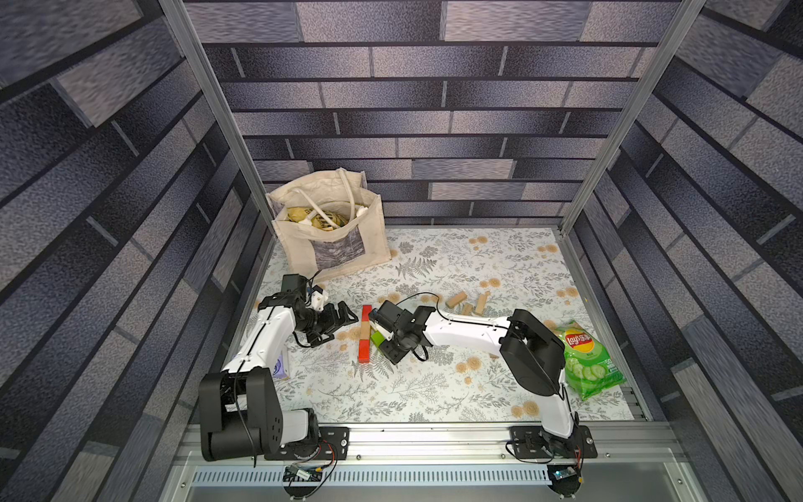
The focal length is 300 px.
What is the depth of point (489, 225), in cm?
128.2
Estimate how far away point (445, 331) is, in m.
0.599
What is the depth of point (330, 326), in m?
0.757
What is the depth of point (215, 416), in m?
0.418
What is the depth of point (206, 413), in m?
0.418
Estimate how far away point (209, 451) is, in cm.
41.9
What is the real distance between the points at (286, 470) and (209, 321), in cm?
44.6
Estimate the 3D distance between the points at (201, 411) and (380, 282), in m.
0.689
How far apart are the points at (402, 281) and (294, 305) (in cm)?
49.6
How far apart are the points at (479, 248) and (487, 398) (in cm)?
54.4
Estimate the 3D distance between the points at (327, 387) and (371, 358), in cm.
14.2
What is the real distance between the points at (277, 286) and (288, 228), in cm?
30.1
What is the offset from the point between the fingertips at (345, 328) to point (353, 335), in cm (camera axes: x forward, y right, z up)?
8.5, 0.8, -4.1
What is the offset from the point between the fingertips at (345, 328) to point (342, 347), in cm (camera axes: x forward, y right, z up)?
6.0, -2.2, -7.3
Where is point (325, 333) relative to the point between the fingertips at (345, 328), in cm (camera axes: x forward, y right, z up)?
-9.2, -3.3, 1.1
